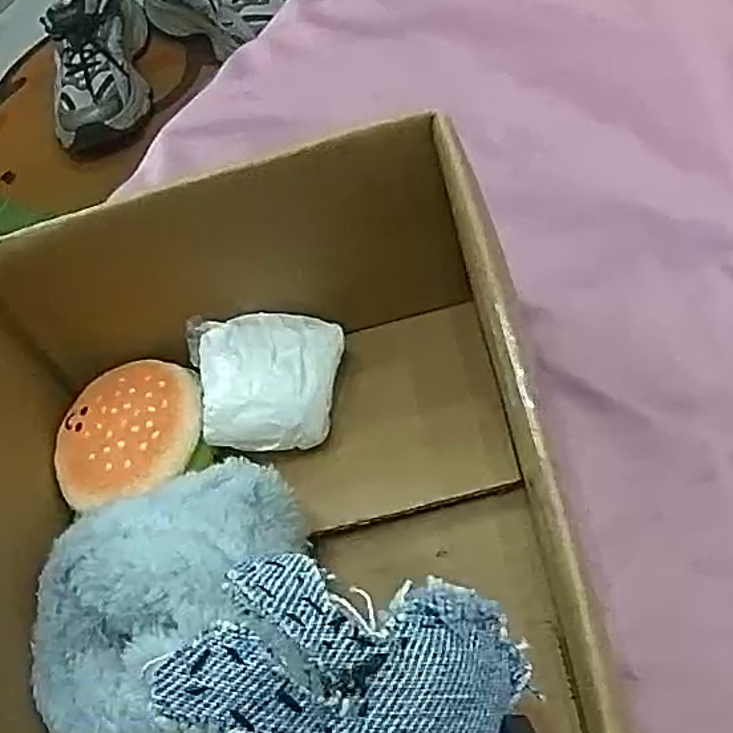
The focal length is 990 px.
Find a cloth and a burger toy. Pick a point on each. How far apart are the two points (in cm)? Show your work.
Cloth: pixel (373, 725), depth ~ 12.1 cm
Burger toy: pixel (130, 432), depth ~ 30.1 cm
Offset across the image ~ 9.3 cm
Depth offset = 30.1 - 12.1 = 18.0 cm
Distance = sqrt(offset across the image**2 + depth offset**2) = sqrt(9.3**2 + 18.0**2) = 20.3 cm
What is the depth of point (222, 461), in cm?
31.5
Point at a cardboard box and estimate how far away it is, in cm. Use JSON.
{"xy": [365, 229], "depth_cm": 29.2}
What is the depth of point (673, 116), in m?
0.35
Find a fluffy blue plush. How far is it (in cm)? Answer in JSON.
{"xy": [130, 587], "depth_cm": 25.0}
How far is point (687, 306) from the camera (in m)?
0.32
